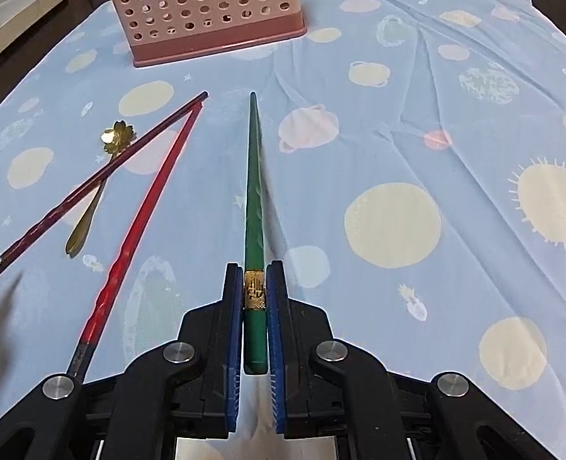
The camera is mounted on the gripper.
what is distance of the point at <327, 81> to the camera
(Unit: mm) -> 288 mm, roughly.
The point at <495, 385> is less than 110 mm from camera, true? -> no
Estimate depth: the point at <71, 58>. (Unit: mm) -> 418 mm or so.
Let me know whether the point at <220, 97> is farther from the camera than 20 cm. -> yes
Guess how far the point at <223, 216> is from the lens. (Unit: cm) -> About 22.0 cm from the camera.
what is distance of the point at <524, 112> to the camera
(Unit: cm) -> The depth is 23.6 cm.
